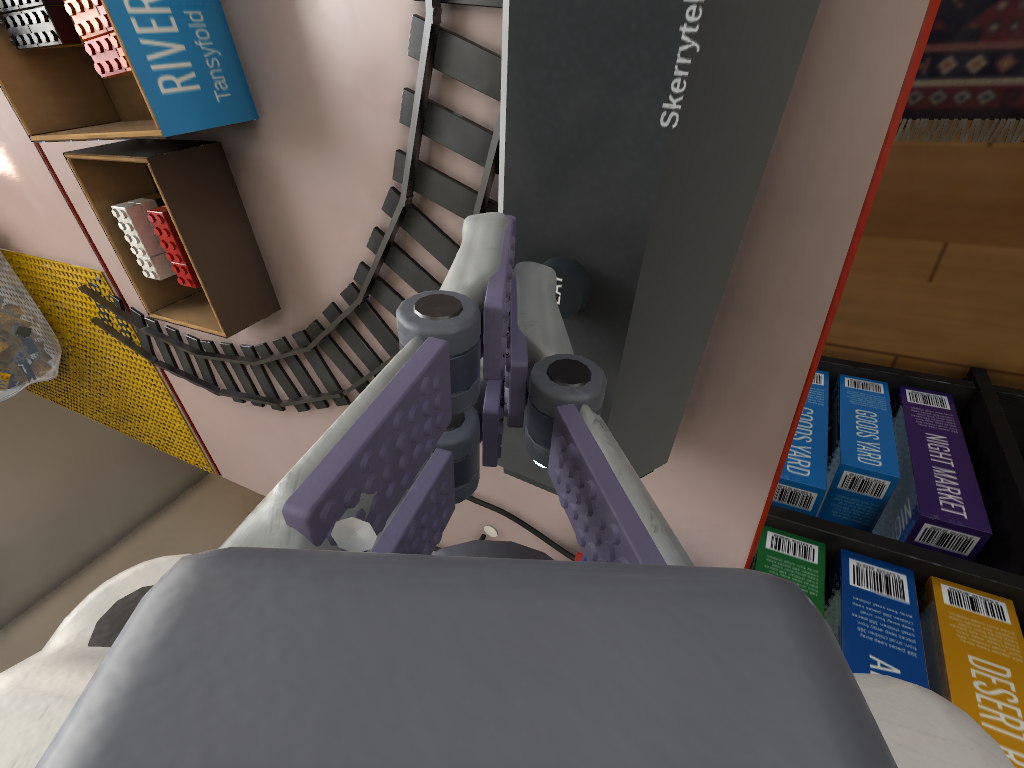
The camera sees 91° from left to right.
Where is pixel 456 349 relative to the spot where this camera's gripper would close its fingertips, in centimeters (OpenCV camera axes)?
(-0.9, 1.1, -4.5)

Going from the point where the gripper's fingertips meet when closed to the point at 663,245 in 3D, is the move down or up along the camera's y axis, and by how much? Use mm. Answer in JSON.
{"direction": "up", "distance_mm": 22}

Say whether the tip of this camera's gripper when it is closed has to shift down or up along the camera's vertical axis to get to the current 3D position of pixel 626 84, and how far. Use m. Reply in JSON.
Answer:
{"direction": "up", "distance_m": 0.053}

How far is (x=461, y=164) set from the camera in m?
0.234

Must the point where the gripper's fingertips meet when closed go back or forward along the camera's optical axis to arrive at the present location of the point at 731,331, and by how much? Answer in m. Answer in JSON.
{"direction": "forward", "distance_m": 0.086}

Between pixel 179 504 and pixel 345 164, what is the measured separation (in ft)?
3.866

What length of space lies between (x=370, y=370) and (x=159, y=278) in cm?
15.1

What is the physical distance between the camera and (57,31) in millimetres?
252

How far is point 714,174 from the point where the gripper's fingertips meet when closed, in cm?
6.9

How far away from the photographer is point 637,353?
164 millimetres

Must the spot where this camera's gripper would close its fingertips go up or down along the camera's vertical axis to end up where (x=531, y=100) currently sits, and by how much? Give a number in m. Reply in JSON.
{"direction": "up", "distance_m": 0.056}

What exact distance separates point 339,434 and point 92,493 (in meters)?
1.267

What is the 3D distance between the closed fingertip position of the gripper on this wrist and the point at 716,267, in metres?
0.076

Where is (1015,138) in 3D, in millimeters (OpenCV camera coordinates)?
(655, -320, 657)

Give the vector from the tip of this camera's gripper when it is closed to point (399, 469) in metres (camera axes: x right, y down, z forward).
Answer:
(-0.016, 0.030, -0.057)

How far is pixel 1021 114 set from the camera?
0.643 meters

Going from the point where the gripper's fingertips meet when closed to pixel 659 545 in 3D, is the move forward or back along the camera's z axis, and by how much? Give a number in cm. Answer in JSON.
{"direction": "back", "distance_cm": 6.3}

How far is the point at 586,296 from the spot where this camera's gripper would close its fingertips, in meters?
0.031

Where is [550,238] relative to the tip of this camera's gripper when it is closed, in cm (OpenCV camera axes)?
(1.2, -2.6, 1.7)

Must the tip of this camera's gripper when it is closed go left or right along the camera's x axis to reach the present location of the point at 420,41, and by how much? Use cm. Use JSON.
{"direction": "left", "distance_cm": 3.7}
